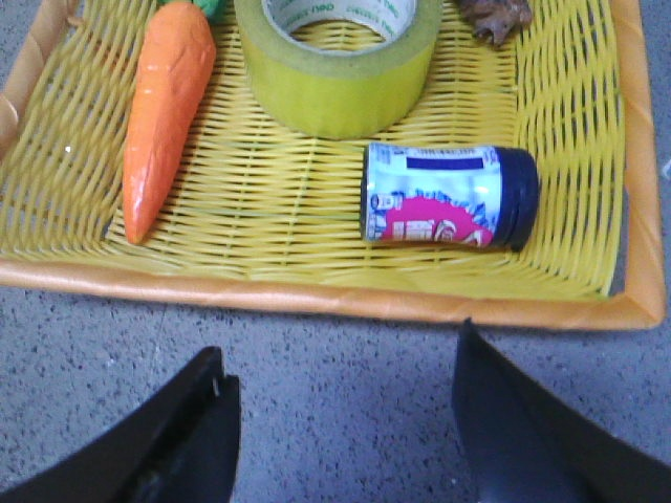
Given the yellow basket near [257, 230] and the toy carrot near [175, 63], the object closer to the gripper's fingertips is the yellow basket.
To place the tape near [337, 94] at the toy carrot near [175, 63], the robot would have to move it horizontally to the left in the image.
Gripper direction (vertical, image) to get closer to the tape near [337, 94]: up.
